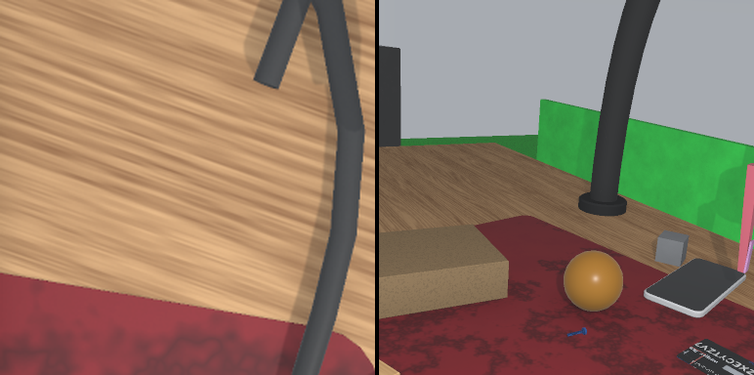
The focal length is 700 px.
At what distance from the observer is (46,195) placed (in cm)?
16.8

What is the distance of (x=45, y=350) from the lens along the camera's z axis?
169mm

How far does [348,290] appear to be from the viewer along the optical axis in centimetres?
16.4

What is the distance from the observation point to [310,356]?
0.159 m

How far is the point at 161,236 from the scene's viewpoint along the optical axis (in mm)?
166
